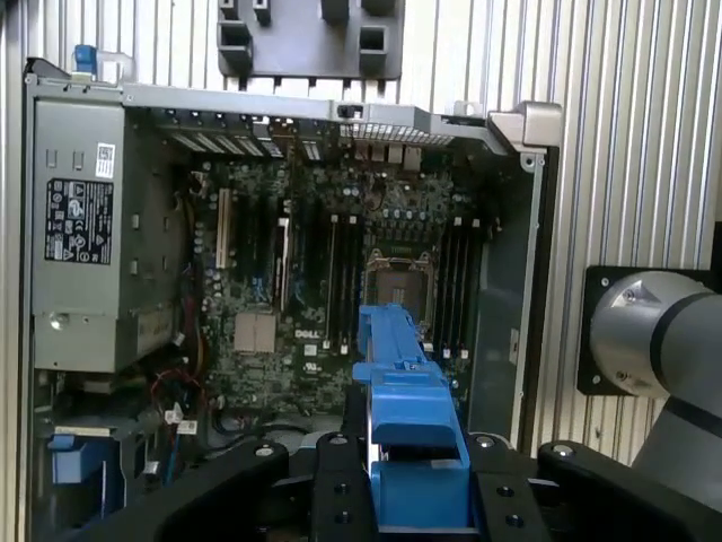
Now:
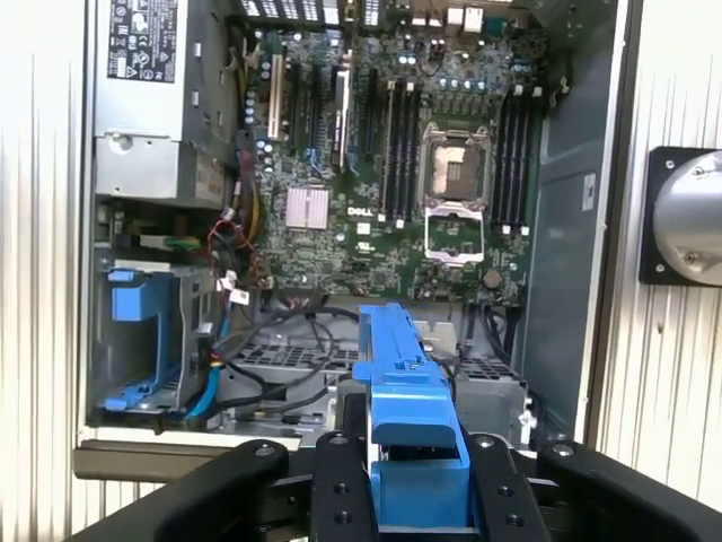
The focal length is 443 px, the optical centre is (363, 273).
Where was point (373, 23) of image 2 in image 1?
[317, 158]
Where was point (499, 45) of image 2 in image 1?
[440, 175]
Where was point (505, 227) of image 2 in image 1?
[446, 351]
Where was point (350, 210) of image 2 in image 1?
[297, 333]
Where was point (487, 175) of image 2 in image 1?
[430, 299]
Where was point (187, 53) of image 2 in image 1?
[123, 231]
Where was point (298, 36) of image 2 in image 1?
[245, 167]
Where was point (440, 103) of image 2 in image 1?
[384, 231]
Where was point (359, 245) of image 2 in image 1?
[306, 366]
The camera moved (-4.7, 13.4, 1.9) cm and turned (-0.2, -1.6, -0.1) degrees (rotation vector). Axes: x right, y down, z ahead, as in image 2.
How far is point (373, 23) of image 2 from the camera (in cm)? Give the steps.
Same point in image 1: (317, 158)
Lens distortion: small
Corrected for the turn = (317, 158) rotated by (0.2, 1.6, 0.1) degrees = (330, 157)
Disparity in y = 157 - 23 = 134 px
Pixels from centre = 157 - 273 = -116 px
Depth = (focal length * move down - pixels from centre * move ahead) / disparity = (443 * 13.4 - (-116) * 1.9) / 134 = (5936.2 - (-220.4)) / 134 = 6156.6 / 134 = 45.9 cm
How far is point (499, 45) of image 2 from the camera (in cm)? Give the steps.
Same point in image 1: (440, 175)
Lens distortion: small
Corrected for the turn = (440, 175) rotated by (0.2, 1.6, 0.1) degrees = (453, 173)
Disparity in y = 173 - 45 = 128 px
Pixels from centre = 173 - 273 = -100 px
Depth = (focal length * move down - pixels from centre * move ahead) / disparity = (443 * 13.4 - (-100) * 1.9) / 128 = (5936.2 - (-190)) / 128 = 6126.2 / 128 = 47.9 cm
